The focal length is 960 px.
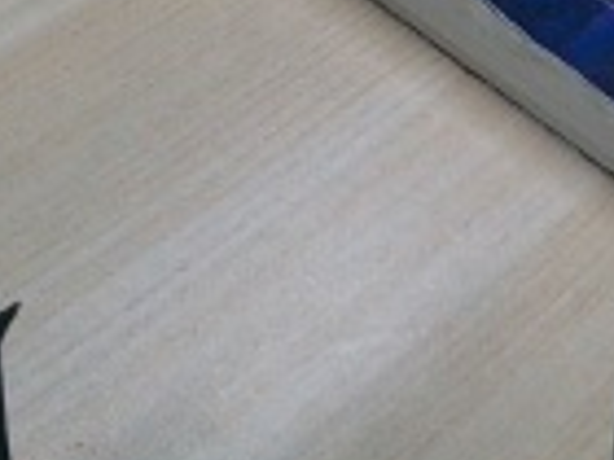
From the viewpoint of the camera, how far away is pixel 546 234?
0.15m

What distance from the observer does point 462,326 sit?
0.14 m

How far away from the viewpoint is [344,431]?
0.13m

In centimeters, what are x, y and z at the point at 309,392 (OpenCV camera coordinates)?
(0.0, 2.2, 13.0)

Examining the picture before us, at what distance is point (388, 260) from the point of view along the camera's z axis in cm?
14.3

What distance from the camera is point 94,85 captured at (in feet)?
0.50

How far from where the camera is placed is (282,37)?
16.3cm

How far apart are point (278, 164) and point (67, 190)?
0.107 ft

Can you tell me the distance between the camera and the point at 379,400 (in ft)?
0.43

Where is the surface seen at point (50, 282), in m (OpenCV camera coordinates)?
(-0.037, 0.008, 0.134)

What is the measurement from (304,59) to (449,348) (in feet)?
0.18

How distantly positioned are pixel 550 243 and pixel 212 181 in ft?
0.17

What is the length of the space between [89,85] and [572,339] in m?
0.08

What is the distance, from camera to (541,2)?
0.520 ft

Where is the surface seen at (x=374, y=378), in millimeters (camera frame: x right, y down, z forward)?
(9, 21, 133)

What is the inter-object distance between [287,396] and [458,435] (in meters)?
0.02

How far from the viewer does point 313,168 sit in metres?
0.15

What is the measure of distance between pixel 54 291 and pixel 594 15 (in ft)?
0.32
